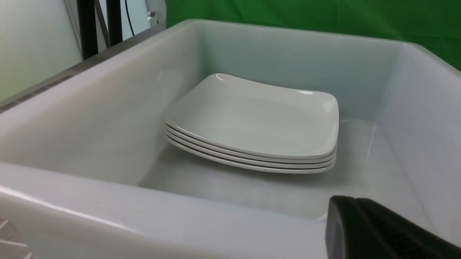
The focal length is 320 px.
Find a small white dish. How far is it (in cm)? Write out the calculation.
Pixel: (258, 119)
Opposite edges: (176, 102), (337, 132)
Apparent span = sqrt((337 - 176)**2 + (132 - 102)**2) = 164 px
Real span ~ 24.4 cm
Depth = focal length * real span / apparent span = 320 * 24.4 / 164 = 47.6 cm
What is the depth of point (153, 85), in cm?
42.7
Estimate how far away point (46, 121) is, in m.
0.249
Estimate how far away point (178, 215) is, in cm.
15.7
